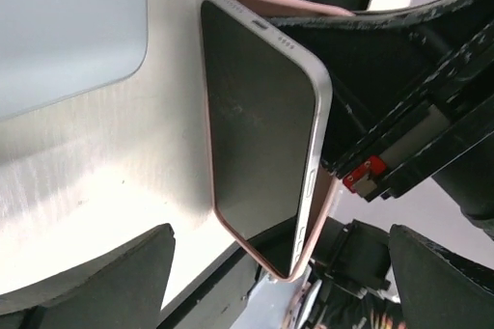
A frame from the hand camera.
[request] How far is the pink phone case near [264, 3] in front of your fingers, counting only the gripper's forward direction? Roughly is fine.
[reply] 8 centimetres
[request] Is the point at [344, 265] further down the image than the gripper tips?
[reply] yep
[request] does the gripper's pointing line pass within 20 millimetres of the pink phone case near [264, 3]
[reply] nope
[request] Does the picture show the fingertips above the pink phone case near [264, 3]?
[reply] nope
